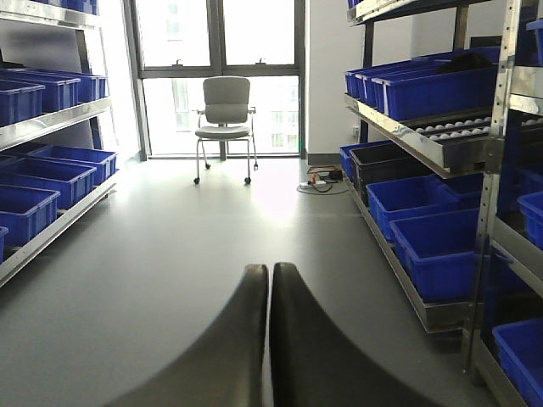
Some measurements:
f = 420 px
In the depth comparison of the point at (279, 254) and the point at (100, 194), the closer one is the point at (279, 254).
Between the point at (242, 101) and the point at (279, 254), the distance is 2.1 meters.
The point at (351, 98) and the point at (226, 93) differ in depth, and the closer of them is the point at (351, 98).
From the viewpoint of this photo, the point at (242, 101) is 3.9 meters away.
